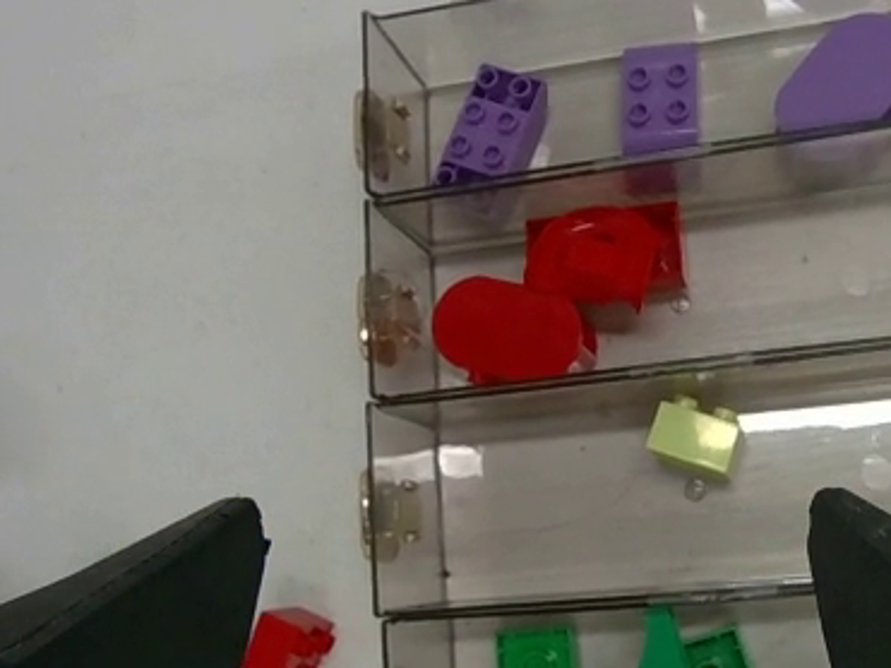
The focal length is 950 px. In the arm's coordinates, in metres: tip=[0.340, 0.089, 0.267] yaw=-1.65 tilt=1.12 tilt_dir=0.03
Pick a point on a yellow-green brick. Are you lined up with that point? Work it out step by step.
Yellow-green brick: at (688, 438)
Going straight down, the gripper lands at: (694, 577)
Offset right in the picture ≈ 0.004 m
Offset up in the picture ≈ 0.049 m
Picture right, in the arm's axes = (cos(yaw), sin(yaw)) = (cos(-1.65), sin(-1.65)) = (-0.079, -0.997)
Picture up, in the arm's axes = (-sin(yaw), cos(yaw)) = (0.997, -0.079)
Move = offset right × picture right + offset up × picture up = 0.004 × (-0.079, -0.997) + 0.049 × (0.997, -0.079) = (0.049, -0.008) m
Target = tip + move = (0.340, 0.089) + (0.049, -0.008) = (0.389, 0.081) m
Length of the move = √(0.049² + (-0.008)²) = 0.050 m
Lined up (within 0.02 m)? 0.050 ≥ 0.02, so no
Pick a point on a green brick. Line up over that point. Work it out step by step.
Green brick: at (539, 659)
Going straight down, the gripper lands at: (694, 577)
Offset right in the picture ≈ -0.062 m
Offset up in the picture ≈ -0.031 m
Picture right, in the arm's axes = (cos(yaw), sin(yaw)) = (cos(-1.65), sin(-1.65)) = (-0.079, -0.997)
Picture up, in the arm's axes = (-sin(yaw), cos(yaw)) = (0.997, -0.079)
Move = offset right × picture right + offset up × picture up = -0.062 × (-0.079, -0.997) + (-0.031) × (0.997, -0.079) = (-0.026, 0.064) m
Target = tip + move = (0.340, 0.089) + (-0.026, 0.064) = (0.314, 0.153) m
Length of the move = √((-0.026)² + 0.064²) = 0.069 m
Lined up already (within 0.02 m)? 0.069 ≥ 0.02, so no
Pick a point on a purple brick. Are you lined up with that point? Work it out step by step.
Purple brick: at (661, 78)
Going straight down, the gripper lands at: (694, 577)
Offset right in the picture ≈ 0.000 m
Offset up in the picture ≈ 0.204 m
Picture right, in the arm's axes = (cos(yaw), sin(yaw)) = (cos(-1.65), sin(-1.65)) = (-0.079, -0.997)
Picture up, in the arm's axes = (-sin(yaw), cos(yaw)) = (0.997, -0.079)
Move = offset right × picture right + offset up × picture up = 0.000 × (-0.079, -0.997) + 0.204 × (0.997, -0.079) = (0.203, -0.016) m
Target = tip + move = (0.340, 0.089) + (0.203, -0.016) = (0.543, 0.073) m
Length of the move = √(0.203² + (-0.016)²) = 0.204 m
Lined up (within 0.02 m)? 0.204 ≥ 0.02, so no
